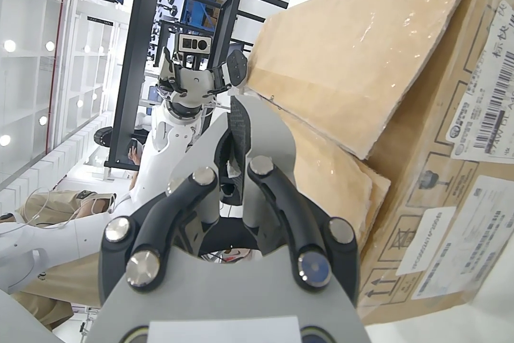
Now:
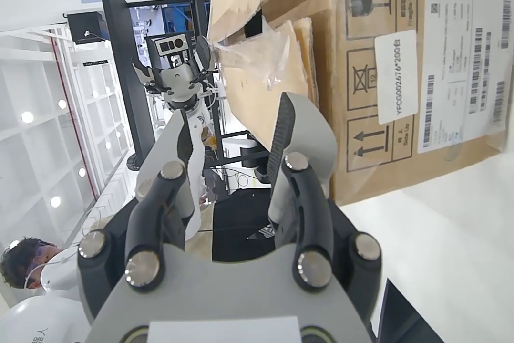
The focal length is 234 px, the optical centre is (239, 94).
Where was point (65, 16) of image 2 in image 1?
out of view
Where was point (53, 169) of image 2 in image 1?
[15, 106]
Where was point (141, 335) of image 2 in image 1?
on the gripper
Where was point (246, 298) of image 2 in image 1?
on the gripper
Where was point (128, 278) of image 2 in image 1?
on the gripper
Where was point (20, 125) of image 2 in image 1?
out of view
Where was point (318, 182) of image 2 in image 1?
on the gripper
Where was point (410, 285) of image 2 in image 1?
out of view
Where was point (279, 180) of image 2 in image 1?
on the gripper
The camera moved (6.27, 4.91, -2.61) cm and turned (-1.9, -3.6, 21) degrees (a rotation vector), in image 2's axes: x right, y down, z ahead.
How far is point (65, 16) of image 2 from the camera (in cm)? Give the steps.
Match in image 1: out of view, so can't triangulate
Depth by eye: about 295.3 cm
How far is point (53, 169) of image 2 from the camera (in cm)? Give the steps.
Match in image 1: (15, 106)
Lens distortion: too large to triangulate
Depth by eye: about 402.2 cm
